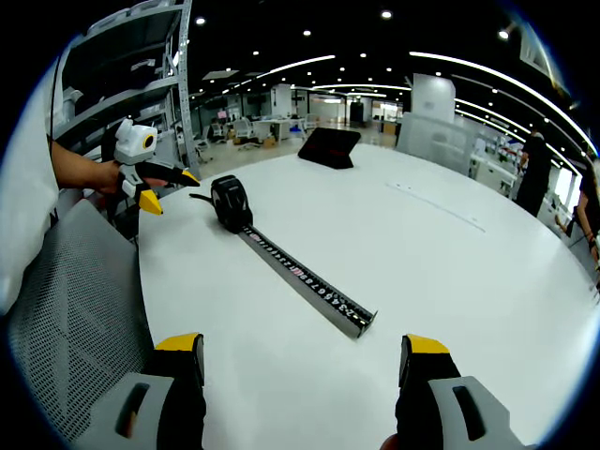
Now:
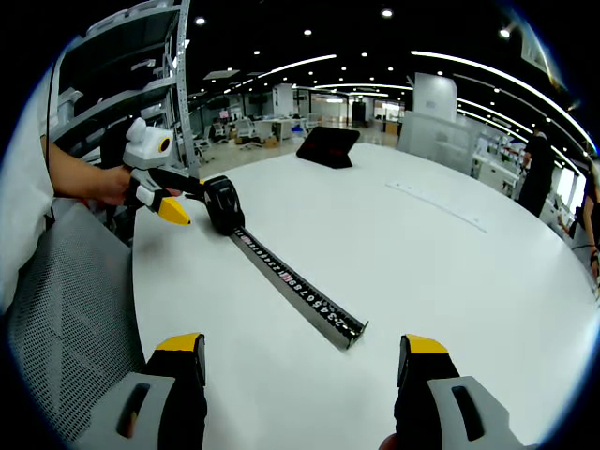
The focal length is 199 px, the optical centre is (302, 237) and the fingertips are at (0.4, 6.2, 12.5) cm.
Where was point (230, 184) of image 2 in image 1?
[238, 183]
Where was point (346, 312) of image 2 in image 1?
[356, 303]
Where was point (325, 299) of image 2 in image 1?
[336, 292]
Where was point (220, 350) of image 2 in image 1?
[223, 347]
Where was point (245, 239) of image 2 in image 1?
[254, 236]
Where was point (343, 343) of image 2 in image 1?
[354, 332]
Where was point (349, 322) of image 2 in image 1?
[359, 313]
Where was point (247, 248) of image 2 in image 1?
[256, 245]
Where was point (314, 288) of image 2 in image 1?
[325, 282]
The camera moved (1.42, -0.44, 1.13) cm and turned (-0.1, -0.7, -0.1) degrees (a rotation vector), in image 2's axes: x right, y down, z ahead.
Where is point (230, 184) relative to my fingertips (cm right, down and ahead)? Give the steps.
Match in image 1: (238, 183)
Lens distortion: too large to triangulate
Depth by eye ≈ 28.9 cm
Right of the camera ≈ -11.4 cm
Down from the camera ≈ -8.4 cm
Offset = (right, down, depth) − fingertips = (-11.4, -8.4, 28.9) − (0.4, 6.2, 12.5) = (-11.8, -14.6, 16.4) cm
Between the fingers? no
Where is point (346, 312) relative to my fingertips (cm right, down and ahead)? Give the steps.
Match in image 1: (356, 303)
Lens distortion: too large to triangulate
Depth by eye ≈ 17.3 cm
Right of the camera ≈ 4.1 cm
Down from the camera ≈ 7.0 cm
Offset = (right, down, depth) − fingertips = (4.1, 7.0, 17.3) − (0.4, 6.2, 12.5) = (3.7, 0.8, 4.8) cm
Between the fingers? no
